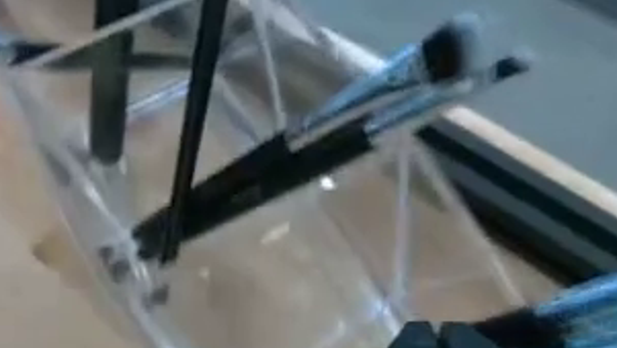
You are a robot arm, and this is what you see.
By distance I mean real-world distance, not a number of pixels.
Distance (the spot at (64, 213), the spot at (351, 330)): 102 mm
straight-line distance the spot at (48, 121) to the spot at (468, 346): 208 mm
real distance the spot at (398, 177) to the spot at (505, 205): 37 mm
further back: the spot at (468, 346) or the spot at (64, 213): The spot at (64, 213)
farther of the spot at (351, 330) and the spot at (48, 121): The spot at (48, 121)
